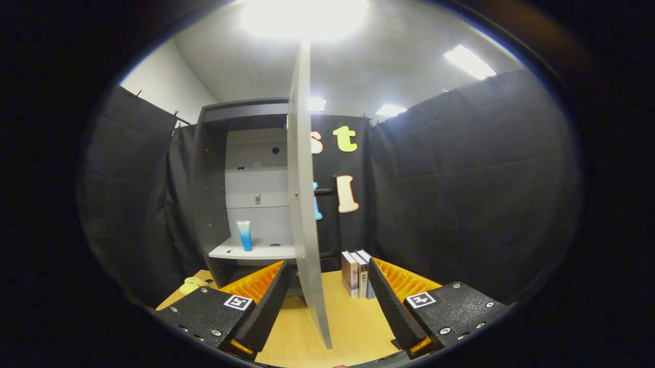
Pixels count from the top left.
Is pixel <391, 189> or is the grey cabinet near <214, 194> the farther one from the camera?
Pixel <391, 189> is the farther one.

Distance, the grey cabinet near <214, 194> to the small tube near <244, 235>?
It's about 24.7 cm.

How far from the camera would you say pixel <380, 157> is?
Maybe 134.3 cm.

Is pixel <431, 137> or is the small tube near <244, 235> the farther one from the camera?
Pixel <431, 137> lies farther out.

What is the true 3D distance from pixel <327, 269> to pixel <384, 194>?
Roughly 79.0 cm in a straight line.

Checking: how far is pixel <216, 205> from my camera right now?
The camera is 57.5 cm from pixel <216, 205>.

